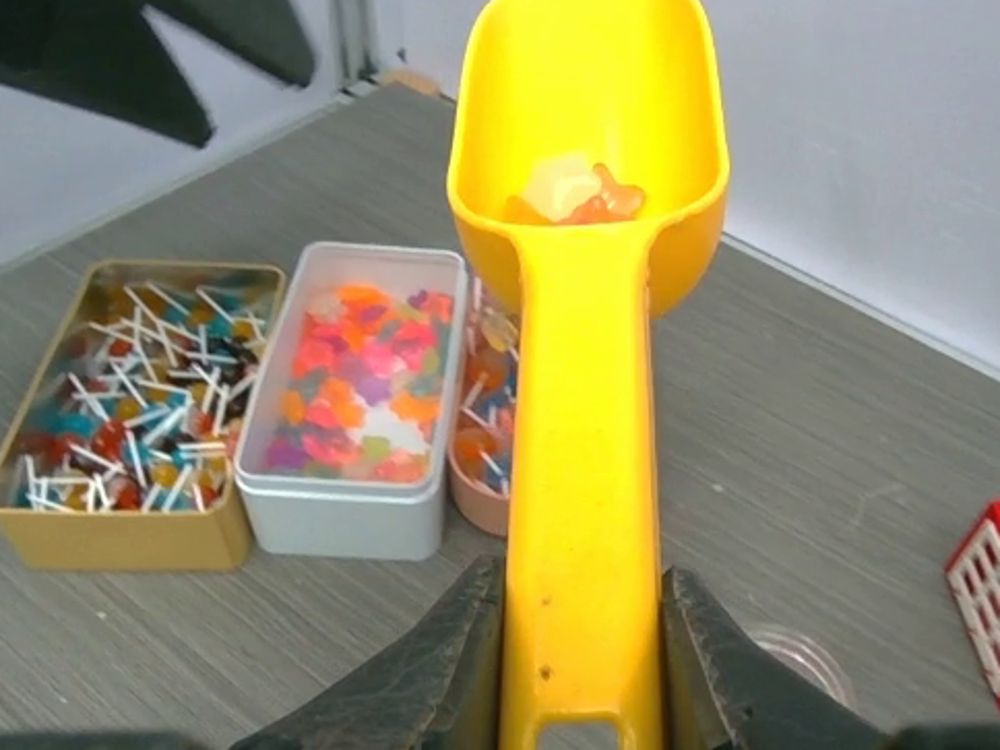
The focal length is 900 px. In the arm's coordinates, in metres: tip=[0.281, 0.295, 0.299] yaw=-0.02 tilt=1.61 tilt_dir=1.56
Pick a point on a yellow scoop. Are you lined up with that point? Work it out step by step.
Yellow scoop: at (591, 56)
Spot straight below the gripper: (584, 588)
Offset right in the picture ≈ -0.003 m
Offset up in the picture ≈ 0.147 m
Picture right, in the arm's axes = (cos(yaw), sin(yaw)) = (cos(-0.02), sin(-0.02)) = (1.000, -0.020)
Picture up, in the arm's axes = (-sin(yaw), cos(yaw)) = (0.020, 1.000)
Move = offset right * picture right + offset up * picture up = -0.003 * (1.000, -0.020) + 0.147 * (0.020, 1.000) = (0.000, 0.147) m
New position = tip + move = (0.281, 0.295) + (0.000, 0.147) = (0.281, 0.442) m
Distance to move = sqrt(0.000^2 + 0.147^2) = 0.147 m
Lined up (within 0.02 m)? 0.147 >= 0.02, so no
